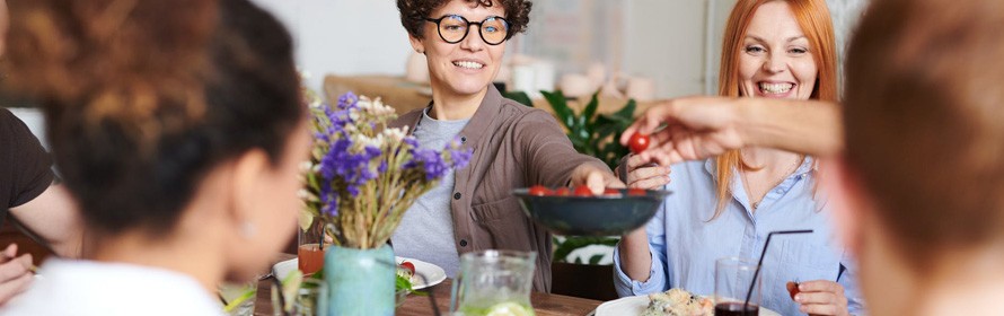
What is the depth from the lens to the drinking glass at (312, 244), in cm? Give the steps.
Edge pixels: (315, 219), (311, 274)
Actual span across the line of sight ≈ 11.2 cm
Span in pixels = √((315 - 311)² + (274 - 219)²) = 55 px
Focal length ≈ 1010 px
Distance from the camera = focal length · actual span / span in pixels = 1010 · 11.2 / 55 = 205.7 cm
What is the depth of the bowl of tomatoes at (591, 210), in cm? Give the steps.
Edge pixels: (511, 192), (670, 193)
Actual span across the line of sight ≈ 22.7 cm
Span in pixels = √((670 - 511)² + (193 - 192)²) = 159 px
Distance from the camera = focal length · actual span / span in pixels = 1010 · 22.7 / 159 = 144.2 cm
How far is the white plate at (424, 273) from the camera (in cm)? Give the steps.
Edge pixels: (397, 263), (445, 272)
Actual span across the line of sight ≈ 10.3 cm
Span in pixels = √((445 - 397)² + (272 - 263)²) = 49 px
Distance from the camera = focal length · actual span / span in pixels = 1010 · 10.3 / 49 = 212.3 cm
